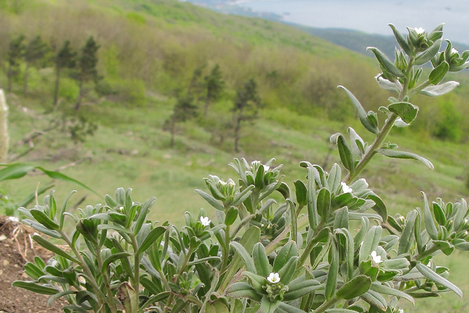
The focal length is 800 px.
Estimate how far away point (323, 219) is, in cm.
45.2
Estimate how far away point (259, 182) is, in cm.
52.0
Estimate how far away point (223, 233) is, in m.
0.522
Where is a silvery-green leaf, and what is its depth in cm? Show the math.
Location: (439, 89)
Endpoints: (420, 93), (459, 83)
Span in the image = sqrt((459 - 420)**2 + (93 - 83)**2) = 40 px
Actual span ~ 2.5 cm
Depth = focal length * actual span / span in the image = 800 * 2.5 / 40 = 50.0 cm
